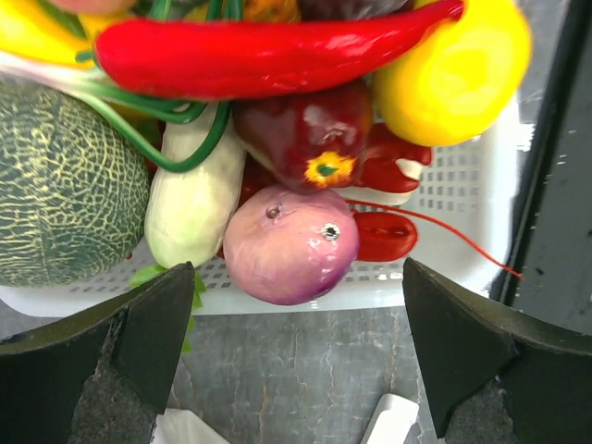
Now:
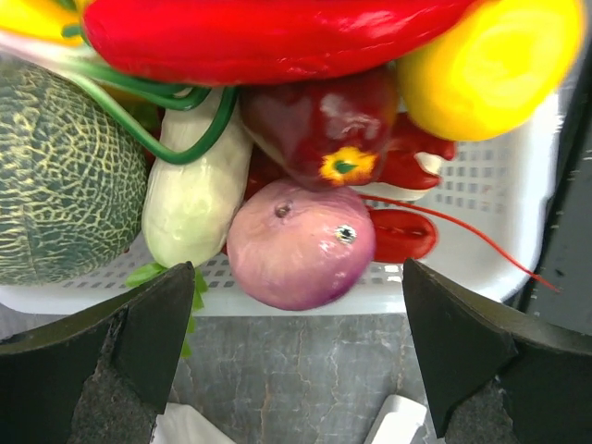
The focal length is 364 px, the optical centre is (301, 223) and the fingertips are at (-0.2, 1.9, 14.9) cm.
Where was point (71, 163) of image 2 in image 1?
[82, 172]
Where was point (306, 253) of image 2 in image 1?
[295, 250]
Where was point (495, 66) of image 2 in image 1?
[456, 79]
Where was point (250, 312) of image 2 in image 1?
[245, 310]
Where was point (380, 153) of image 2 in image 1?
[358, 157]
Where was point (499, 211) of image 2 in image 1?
[473, 210]
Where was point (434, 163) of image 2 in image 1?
[414, 168]
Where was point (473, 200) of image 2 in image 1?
[451, 202]
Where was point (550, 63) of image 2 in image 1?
[502, 76]
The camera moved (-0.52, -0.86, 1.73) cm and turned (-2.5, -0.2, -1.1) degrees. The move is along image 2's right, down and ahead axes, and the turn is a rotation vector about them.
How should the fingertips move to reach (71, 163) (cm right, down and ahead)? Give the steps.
Match in image 1: (82, 172)
Lens distortion: small
With the camera's turn undone = (82, 172) rotated by (2.5, 0.2, 1.1) degrees = (83, 152)
Parallax in x = 83 - 71 = 12 px
Pixels from centre = 83 - 301 = -218 px
Depth = (focal length * move right - pixels from centre * move ahead) / parallax = (364 * (-0.52) - (-218) * 1.73) / 12 = (-189.28 - (-377.14)) / 12 = 187.86 / 12 = 15.7 cm
Right of the camera = (x - centre x) * depth / focal length = (71 - 301) * 15.7 / 364 = -9.9 cm
Down from the camera = (y - centre y) * depth / focal length = (163 - 223) * 15.7 / 364 = -2.6 cm
Offset = (right, down, depth) - fingertips = (-9.9, -2.6, 15.7) - (-0.2, 1.9, 14.9) = (-9.7, -4.5, 0.8) cm
Is that point where the fingertips would close? no
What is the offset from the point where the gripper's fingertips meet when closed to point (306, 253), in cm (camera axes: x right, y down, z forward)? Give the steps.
Match in image 1: (295, 250)
Lens distortion: small
With the camera's turn undone = (295, 250) rotated by (2.5, 0.2, 1.1) degrees = (296, 234)
Parallax in y = 234 - 253 = -19 px
Pixels from centre = 234 - 223 = 11 px
Depth = (focal length * move down - pixels from centre * move ahead) / parallax = (364 * (-0.86) - 11 * 1.73) / (-19) = (-313.04 - 19.03) / (-19) = -332.07 / (-19) = 17.5 cm
Right of the camera = (x - centre x) * depth / focal length = (306 - 301) * 17.5 / 364 = 0.2 cm
Down from the camera = (y - centre y) * depth / focal length = (253 - 223) * 17.5 / 364 = 1.4 cm
Offset = (right, down, depth) - fingertips = (0.2, 1.4, 17.5) - (-0.2, 1.9, 14.9) = (0.4, -0.5, 2.6) cm
Is that point where the fingertips would close? no
